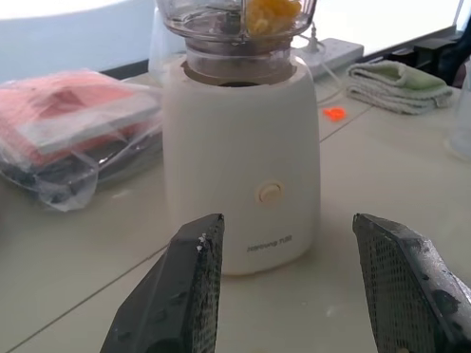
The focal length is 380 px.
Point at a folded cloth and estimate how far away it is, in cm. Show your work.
Position in the image: (397, 86)
Edges: (348, 72), (448, 103)
Size in pixels = sqrt((448 - 348)**2 + (103 - 72)**2) = 105 px
True size ~ 16.4 cm
Depth = focal length * true size / size in pixels = 380 * 16.4 / 105 = 59.4 cm
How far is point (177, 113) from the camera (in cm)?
25.6
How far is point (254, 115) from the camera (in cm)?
24.4
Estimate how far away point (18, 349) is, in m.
0.265
